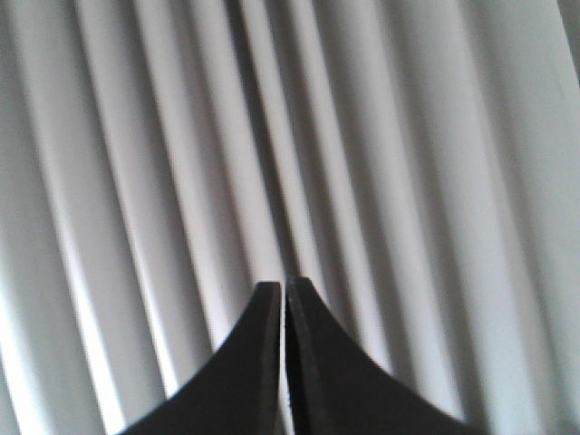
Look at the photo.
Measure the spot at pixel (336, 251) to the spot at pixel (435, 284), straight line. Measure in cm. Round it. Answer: 17 cm
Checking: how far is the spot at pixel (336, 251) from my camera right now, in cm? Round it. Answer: 78 cm
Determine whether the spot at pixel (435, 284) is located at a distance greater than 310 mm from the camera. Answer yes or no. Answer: yes
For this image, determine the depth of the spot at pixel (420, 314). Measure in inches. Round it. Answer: 29 in
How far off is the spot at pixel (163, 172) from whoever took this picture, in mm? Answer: 781 mm
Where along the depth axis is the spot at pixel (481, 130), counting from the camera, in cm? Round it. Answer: 70 cm
